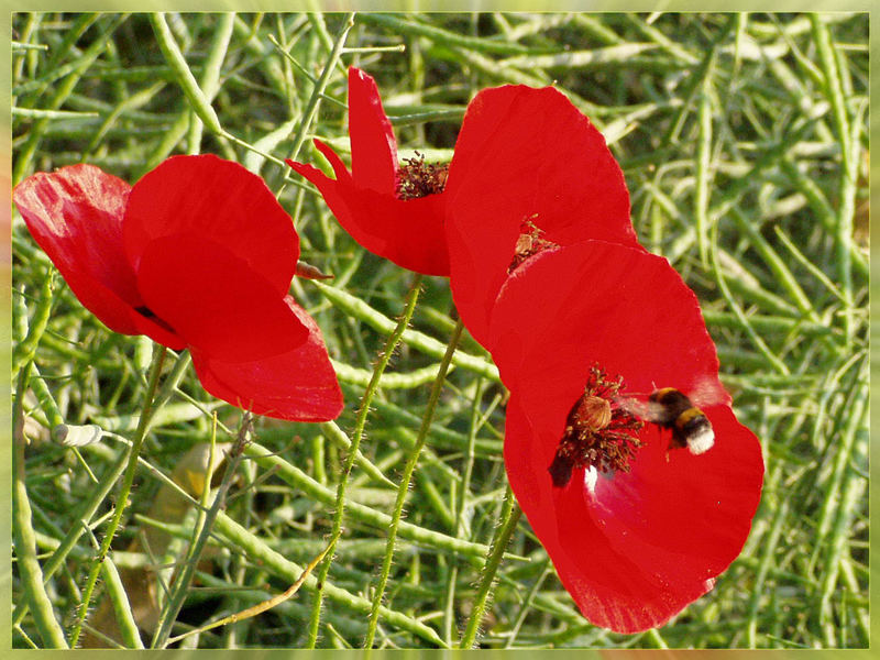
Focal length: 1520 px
How long is the red poppy flower at (612, 439) in reality?
Based on the photo, the length of the red poppy flower at (612, 439) is estimated at 73 millimeters.

Jaw opening for the bumblebee at (675, 418)?
Width-wise, the bumblebee at (675, 418) comes in at 10 millimeters.

How much distance separates the camera from the bumblebee at (675, 418)?
The bumblebee at (675, 418) is at a depth of 300 millimeters.

What does the bumblebee at (675, 418) measure lengthwise?
Lengthwise, the bumblebee at (675, 418) comes in at around 20 millimeters.

